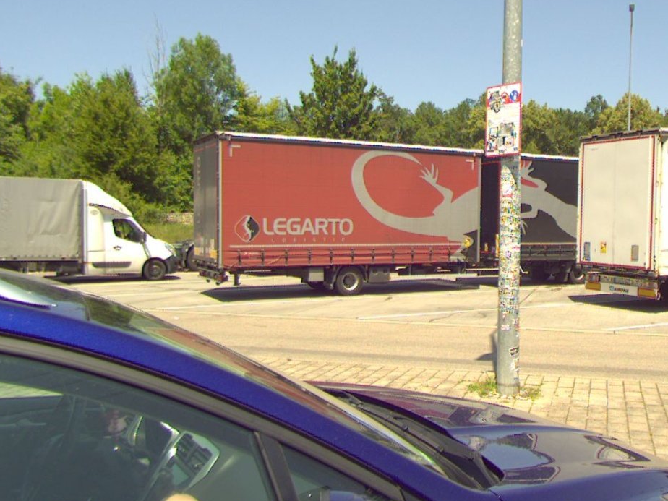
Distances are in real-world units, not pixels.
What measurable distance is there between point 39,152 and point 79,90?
5.13m

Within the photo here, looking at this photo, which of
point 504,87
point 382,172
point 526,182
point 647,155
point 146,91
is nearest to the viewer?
point 504,87

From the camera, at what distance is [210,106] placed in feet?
137

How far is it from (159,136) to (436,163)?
30.5 metres

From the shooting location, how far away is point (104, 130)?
3843 cm

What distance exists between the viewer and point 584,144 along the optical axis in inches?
668

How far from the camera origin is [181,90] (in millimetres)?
41541

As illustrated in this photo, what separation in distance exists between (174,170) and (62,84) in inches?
432

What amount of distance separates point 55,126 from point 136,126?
7669mm

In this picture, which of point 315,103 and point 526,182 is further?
point 315,103

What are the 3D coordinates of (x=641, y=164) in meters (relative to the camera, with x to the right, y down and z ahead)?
(6.91, -1.86, 15.33)

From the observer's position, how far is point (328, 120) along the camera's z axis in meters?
43.9

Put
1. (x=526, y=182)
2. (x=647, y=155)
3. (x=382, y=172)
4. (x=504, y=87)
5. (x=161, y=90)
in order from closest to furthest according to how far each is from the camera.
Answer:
(x=504, y=87), (x=647, y=155), (x=382, y=172), (x=526, y=182), (x=161, y=90)

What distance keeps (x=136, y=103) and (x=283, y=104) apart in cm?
910

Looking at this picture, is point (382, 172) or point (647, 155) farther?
point (382, 172)

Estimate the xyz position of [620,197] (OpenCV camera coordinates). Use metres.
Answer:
(6.68, -1.19, 15.94)

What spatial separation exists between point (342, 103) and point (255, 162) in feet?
87.0

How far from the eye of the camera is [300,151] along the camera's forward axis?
18.5m

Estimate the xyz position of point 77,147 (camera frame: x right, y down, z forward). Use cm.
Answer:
(-1360, -527, 4013)

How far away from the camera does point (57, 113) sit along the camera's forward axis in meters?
43.2

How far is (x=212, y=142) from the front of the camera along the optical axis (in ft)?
57.5

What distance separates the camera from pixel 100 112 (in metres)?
38.4

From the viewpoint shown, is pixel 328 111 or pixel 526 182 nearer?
pixel 526 182
